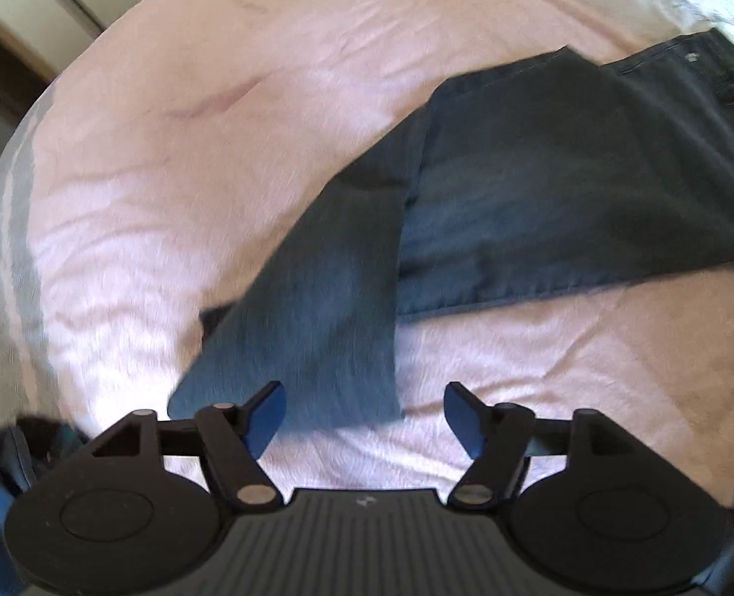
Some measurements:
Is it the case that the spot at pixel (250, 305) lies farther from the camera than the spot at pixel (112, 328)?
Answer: No
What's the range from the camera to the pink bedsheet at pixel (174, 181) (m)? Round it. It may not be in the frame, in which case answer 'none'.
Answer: Around 0.34 m.
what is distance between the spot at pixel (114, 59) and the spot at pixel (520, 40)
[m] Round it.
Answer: I'd say 0.75 m.
